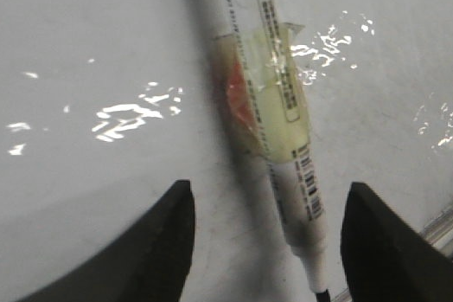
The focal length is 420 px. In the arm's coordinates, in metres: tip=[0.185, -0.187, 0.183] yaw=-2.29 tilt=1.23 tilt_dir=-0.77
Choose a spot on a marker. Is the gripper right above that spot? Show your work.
Marker: at (264, 90)
Going straight down, the gripper lands at: (240, 295)
Offset right in the image ≈ -0.006 m (as if seen from straight overhead; perspective puts the point's pixel right of the landing spot)
Offset up in the image ≈ 0.032 m
Image right, in the arm's axes = (cos(yaw), sin(yaw)) = (cos(-2.29), sin(-2.29)) = (-0.659, -0.752)
Image up, in the arm's axes = (-sin(yaw), cos(yaw)) = (0.752, -0.659)
Move = offset right * image right + offset up * image up = -0.006 * (-0.659, -0.752) + 0.032 * (0.752, -0.659) = (0.028, -0.017) m
Target = tip + move = (0.185, -0.187) + (0.028, -0.017) = (0.213, -0.204) m
Distance to move = sqrt(0.028^2 + (-0.017)^2) = 0.033 m
Lined up (within 0.02 m)? 0.033 >= 0.02, so no
